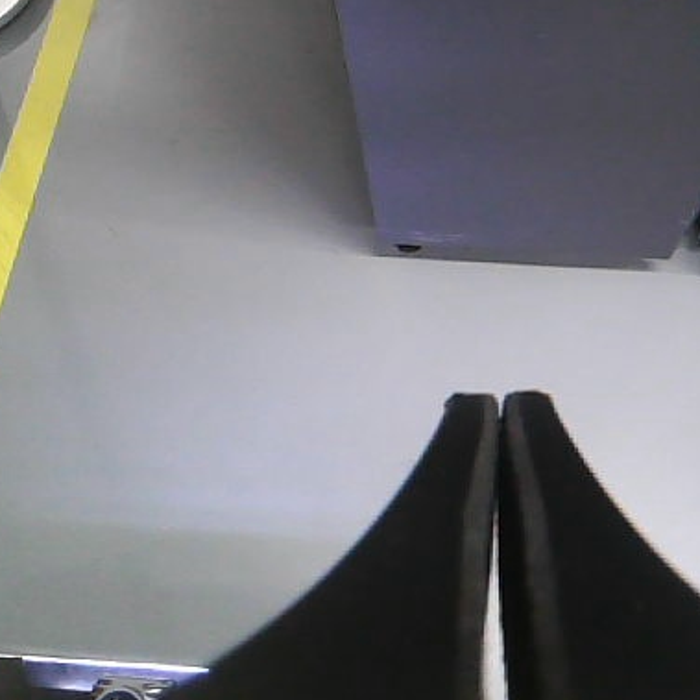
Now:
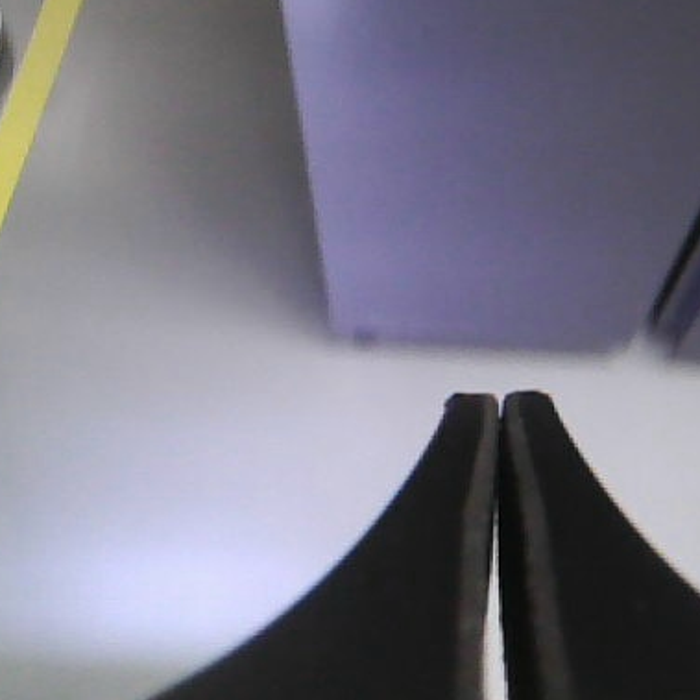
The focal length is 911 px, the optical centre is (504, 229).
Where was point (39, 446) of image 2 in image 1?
[101, 350]
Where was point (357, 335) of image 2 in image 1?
[400, 247]
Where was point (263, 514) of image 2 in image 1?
[314, 415]
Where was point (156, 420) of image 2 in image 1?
[210, 326]
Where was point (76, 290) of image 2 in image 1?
[128, 202]
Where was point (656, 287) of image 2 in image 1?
[697, 197]
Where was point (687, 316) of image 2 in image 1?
out of view
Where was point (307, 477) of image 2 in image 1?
[356, 381]
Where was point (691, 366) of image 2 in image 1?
out of view
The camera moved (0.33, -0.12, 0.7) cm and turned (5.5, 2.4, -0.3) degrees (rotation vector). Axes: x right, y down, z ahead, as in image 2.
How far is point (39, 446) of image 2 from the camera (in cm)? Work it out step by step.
Same point in image 1: (101, 350)
Lens distortion: small
With the camera's turn undone = (101, 350) rotated by (-5.5, -2.4, 0.3) degrees = (46, 441)
Shift in x = 46 - 39 = 7 px, too small to triangulate
Depth ~ 108.3 cm
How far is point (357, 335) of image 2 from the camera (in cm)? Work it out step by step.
Same point in image 1: (400, 247)
Lens distortion: small
With the camera's turn undone = (400, 247) rotated by (-5.5, -2.4, 0.3) degrees = (360, 335)
Shift in x = 360 - 357 = 3 px, too small to triangulate
Depth ~ 116.3 cm
